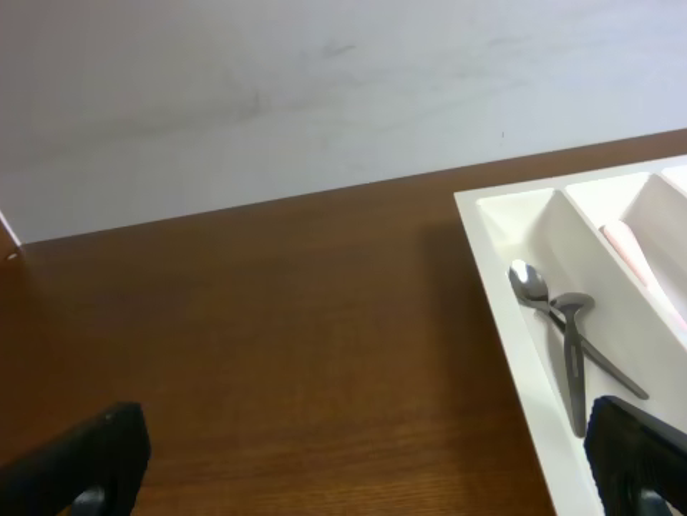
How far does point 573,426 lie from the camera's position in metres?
0.26

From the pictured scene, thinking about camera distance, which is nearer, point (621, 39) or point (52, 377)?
point (52, 377)

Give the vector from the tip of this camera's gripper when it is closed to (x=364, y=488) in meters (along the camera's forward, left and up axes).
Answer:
(0.166, -0.007, -0.096)

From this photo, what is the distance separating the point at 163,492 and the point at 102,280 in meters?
0.33

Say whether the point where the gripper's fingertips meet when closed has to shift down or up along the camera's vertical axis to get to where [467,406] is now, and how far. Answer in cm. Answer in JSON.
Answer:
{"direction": "down", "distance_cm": 6.0}

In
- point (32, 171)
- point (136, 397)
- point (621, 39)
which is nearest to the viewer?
point (136, 397)

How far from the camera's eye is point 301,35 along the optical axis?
0.54 m

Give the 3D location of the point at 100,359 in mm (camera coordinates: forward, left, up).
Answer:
(419, 212, -89)

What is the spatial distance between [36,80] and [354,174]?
39.6 centimetres

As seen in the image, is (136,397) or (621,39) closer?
(136,397)

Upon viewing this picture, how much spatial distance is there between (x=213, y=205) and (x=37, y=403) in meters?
0.33

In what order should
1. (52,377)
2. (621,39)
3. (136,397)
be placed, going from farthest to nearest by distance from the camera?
(621,39)
(52,377)
(136,397)

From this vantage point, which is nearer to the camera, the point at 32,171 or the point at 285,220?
the point at 285,220

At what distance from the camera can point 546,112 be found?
0.56 meters

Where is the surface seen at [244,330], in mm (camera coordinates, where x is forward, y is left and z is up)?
(409, 86, -63)

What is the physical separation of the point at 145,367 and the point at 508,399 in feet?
0.95

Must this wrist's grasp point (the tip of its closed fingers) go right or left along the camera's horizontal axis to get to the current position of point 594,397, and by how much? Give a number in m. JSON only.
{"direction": "right", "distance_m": 0.150}

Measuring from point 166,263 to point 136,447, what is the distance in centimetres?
48.1

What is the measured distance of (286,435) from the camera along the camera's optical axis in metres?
0.30

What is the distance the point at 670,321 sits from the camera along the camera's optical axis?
24.8 cm

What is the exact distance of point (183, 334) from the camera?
1.387 ft

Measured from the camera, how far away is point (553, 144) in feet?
1.91

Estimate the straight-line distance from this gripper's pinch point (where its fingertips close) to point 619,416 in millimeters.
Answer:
48

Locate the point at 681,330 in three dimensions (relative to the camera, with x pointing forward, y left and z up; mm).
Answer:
(241, -185, -40)

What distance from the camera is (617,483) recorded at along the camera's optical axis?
0.08 meters

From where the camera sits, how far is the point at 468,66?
0.54 m

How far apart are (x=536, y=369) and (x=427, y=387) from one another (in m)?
0.09
